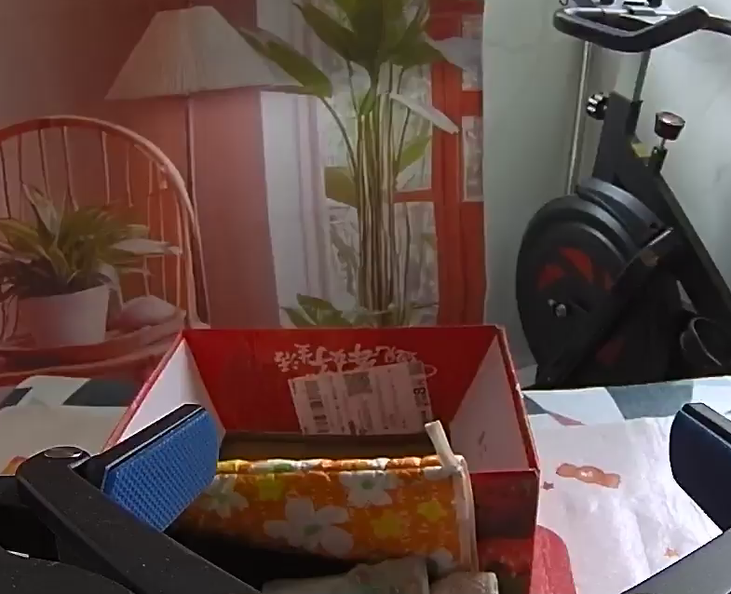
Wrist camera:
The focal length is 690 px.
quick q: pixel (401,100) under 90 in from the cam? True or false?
True

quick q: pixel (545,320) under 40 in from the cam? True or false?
False

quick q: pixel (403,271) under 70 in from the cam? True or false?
True

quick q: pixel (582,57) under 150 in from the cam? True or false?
True

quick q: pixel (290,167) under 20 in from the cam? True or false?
False

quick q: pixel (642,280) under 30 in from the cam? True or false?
False

